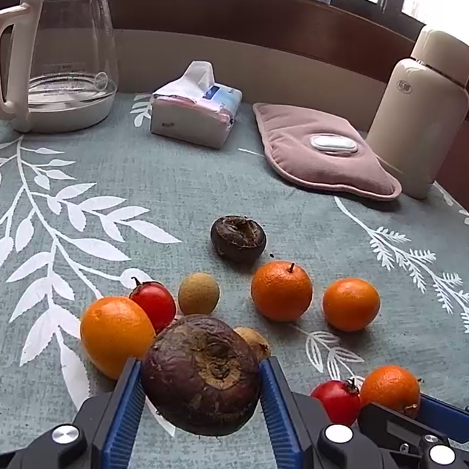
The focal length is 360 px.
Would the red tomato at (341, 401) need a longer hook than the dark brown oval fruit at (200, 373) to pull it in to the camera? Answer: yes
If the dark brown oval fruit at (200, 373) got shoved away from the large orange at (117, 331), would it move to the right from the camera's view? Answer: yes
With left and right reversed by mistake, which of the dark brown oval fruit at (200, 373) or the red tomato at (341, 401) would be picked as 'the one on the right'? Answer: the dark brown oval fruit
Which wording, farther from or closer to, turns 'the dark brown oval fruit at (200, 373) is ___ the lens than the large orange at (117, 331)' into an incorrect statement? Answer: farther from
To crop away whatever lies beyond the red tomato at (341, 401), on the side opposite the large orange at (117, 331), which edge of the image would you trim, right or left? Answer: right
